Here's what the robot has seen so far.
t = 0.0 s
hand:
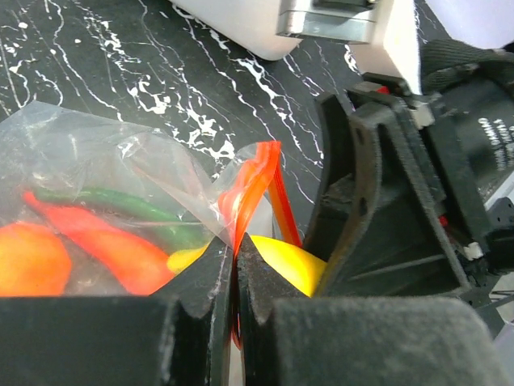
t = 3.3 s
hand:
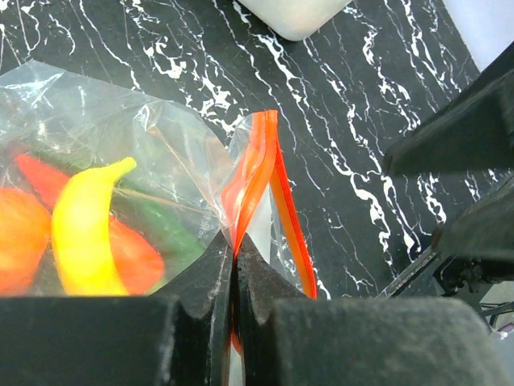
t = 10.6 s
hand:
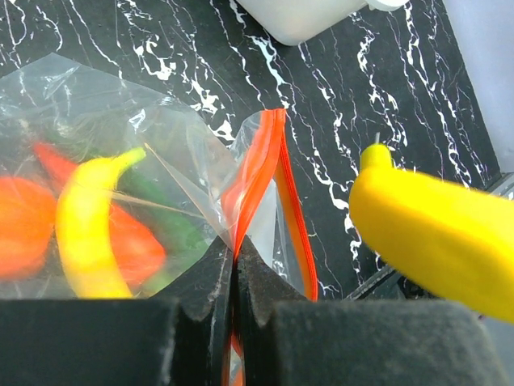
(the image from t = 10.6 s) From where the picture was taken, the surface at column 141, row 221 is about 26 centimeters away.
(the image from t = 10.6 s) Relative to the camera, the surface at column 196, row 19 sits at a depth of 36 centimeters.
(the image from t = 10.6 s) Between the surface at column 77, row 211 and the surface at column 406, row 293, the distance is 43 centimeters.
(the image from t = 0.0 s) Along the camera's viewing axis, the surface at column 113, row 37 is 36 centimeters out.
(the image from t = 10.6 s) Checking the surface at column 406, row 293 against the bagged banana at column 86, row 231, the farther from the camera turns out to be the surface at column 406, row 293.
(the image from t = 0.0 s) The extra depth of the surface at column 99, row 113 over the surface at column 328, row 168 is 11 centimeters.
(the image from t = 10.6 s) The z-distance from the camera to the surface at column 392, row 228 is 13 centimeters.
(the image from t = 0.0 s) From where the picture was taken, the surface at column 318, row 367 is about 3 centimeters away.
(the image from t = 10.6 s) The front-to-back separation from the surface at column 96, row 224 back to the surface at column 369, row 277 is 22 centimeters.
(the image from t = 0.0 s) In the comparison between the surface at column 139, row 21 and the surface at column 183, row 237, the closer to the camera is the surface at column 183, row 237.
